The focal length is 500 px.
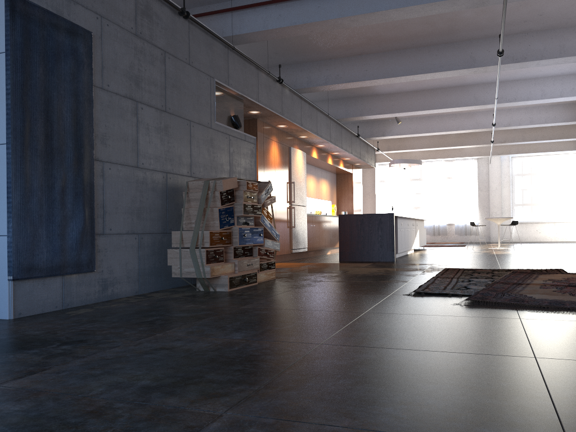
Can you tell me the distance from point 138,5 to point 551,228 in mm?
20458

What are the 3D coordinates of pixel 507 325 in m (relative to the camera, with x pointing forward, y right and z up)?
(3.24, 1.29, -0.64)

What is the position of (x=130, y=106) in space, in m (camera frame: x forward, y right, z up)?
(5.14, -1.84, 1.24)

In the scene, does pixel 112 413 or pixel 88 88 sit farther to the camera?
pixel 88 88

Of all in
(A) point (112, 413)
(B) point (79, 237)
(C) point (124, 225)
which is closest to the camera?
(A) point (112, 413)

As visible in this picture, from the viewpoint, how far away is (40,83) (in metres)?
4.05

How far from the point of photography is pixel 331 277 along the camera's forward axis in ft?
22.1

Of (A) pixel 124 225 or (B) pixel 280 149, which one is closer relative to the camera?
(A) pixel 124 225

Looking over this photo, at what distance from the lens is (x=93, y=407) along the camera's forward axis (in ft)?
6.01

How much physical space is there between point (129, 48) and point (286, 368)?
415cm

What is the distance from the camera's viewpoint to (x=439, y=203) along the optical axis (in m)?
22.9

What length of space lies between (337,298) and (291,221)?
607cm

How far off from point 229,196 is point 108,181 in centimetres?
135

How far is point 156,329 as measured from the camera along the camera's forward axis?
130 inches

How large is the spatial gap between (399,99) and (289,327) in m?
9.86

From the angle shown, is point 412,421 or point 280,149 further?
point 280,149

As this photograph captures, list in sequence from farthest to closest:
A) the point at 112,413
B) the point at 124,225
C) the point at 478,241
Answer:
the point at 478,241 → the point at 124,225 → the point at 112,413

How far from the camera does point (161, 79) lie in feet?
18.5

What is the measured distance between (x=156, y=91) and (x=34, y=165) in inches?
75.8

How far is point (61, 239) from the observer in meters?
4.21

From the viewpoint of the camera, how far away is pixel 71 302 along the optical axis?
4.35m

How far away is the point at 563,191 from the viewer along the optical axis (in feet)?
70.3

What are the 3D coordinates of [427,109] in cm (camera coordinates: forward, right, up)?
(1190, 282, 279)
